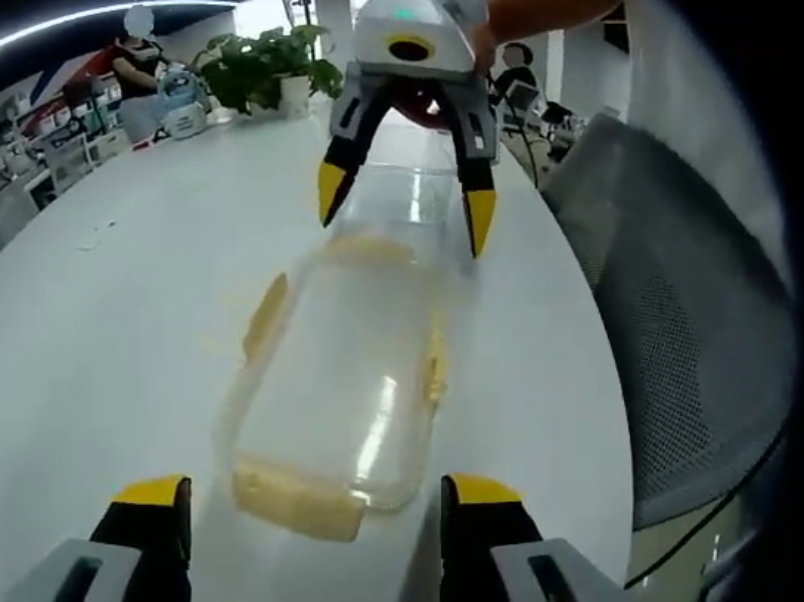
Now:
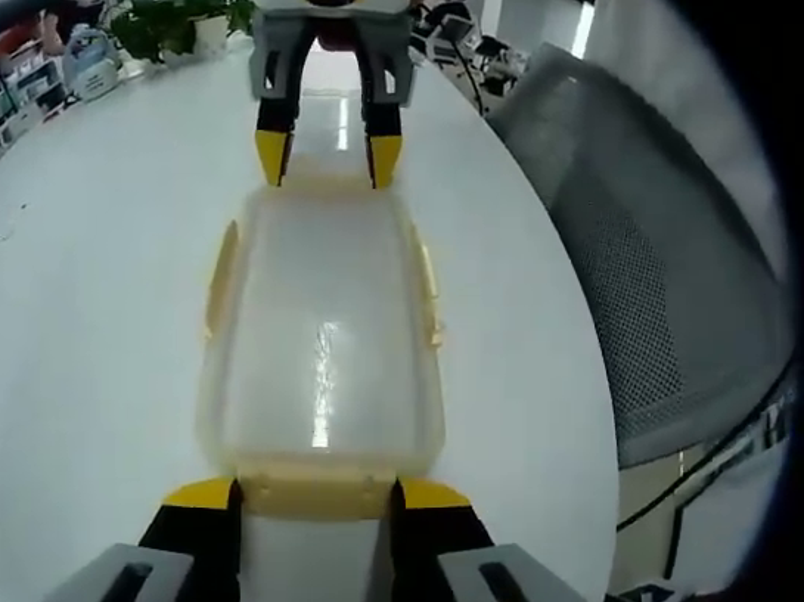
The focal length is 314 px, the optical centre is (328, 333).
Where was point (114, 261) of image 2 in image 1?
[192, 290]
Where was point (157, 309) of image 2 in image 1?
[226, 335]
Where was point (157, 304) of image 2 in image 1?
[226, 332]
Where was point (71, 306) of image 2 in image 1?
[148, 319]
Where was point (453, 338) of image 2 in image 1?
[480, 392]
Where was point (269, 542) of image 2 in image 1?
[282, 543]
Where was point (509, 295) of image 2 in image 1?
[539, 358]
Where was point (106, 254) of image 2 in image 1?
[186, 282]
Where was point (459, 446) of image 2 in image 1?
hidden
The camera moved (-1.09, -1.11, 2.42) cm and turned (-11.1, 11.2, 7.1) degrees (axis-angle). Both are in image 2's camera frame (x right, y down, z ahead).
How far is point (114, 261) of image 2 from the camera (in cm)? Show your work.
Match in image 1: (192, 290)
Lens distortion: too large to triangulate
Depth by eye ≈ 17.7 cm
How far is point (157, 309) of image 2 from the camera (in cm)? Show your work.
Match in image 1: (226, 335)
Lens distortion: too large to triangulate
Depth by eye ≈ 16.0 cm
